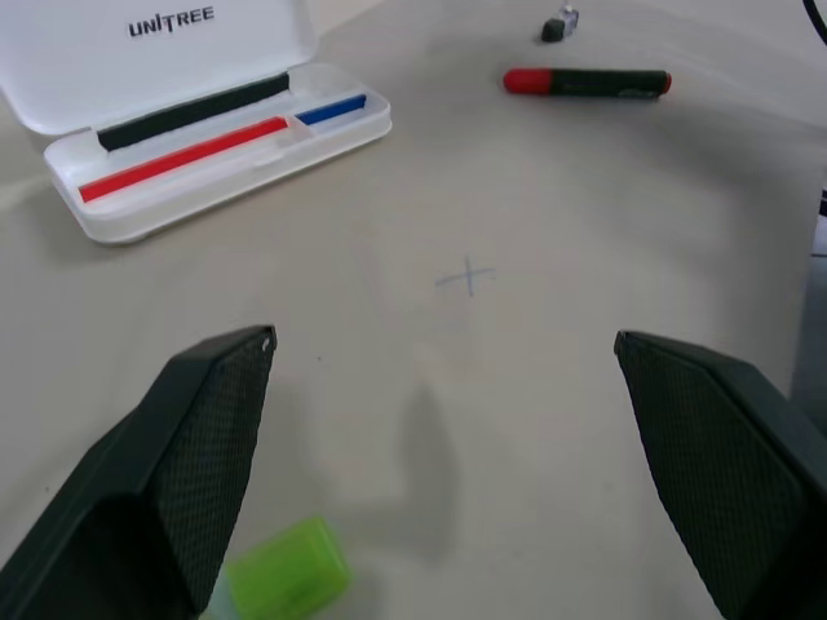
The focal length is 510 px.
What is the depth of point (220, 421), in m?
0.074
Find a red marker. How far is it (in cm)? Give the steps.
Location: (561, 83)
Edges: (504, 81), (669, 85)
Size in the image = √((669 − 504)² + (85 − 81)²) = 165 px
Actual size ≈ 12.5 cm
Depth = focal length × actual size ÷ size in the image = 510 × 12.5 ÷ 165 = 38.6 cm
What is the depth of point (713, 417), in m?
0.071
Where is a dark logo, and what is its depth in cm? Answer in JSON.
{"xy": [162, 22], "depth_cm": 29.8}
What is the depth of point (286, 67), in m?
0.365
